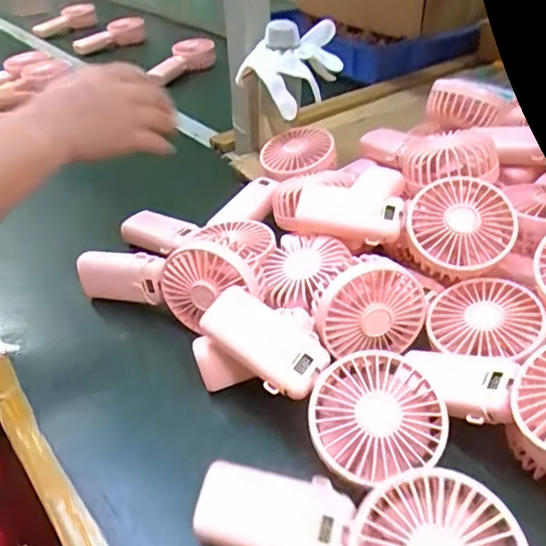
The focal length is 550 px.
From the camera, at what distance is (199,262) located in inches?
17.79

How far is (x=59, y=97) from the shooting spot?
1.523 ft

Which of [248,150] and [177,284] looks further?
[248,150]

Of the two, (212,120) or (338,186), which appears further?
(212,120)

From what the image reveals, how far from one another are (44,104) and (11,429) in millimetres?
264

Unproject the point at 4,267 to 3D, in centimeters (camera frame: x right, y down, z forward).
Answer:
(-28.4, -0.6, 58.5)

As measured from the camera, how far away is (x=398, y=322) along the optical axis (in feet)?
1.467

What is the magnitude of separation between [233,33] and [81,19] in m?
0.954

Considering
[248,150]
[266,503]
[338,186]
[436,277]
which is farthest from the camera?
[248,150]

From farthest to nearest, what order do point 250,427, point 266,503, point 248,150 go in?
point 248,150
point 250,427
point 266,503

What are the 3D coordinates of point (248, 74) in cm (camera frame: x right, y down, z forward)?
(-2.8, -23.0, 64.0)

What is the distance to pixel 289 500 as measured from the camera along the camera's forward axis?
32.5cm

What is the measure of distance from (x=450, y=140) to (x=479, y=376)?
0.261 meters

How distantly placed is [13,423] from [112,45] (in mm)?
984

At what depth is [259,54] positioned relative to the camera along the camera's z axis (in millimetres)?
607

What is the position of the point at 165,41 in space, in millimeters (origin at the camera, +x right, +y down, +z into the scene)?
(-259, -557, 1326)

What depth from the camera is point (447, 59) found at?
1.033m

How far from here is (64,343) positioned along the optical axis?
530mm

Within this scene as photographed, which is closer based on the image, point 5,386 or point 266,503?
point 266,503

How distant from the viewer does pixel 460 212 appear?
457 millimetres

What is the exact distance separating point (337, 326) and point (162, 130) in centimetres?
28.8

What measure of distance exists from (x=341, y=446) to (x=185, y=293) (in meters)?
0.194

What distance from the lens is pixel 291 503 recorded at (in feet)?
1.062
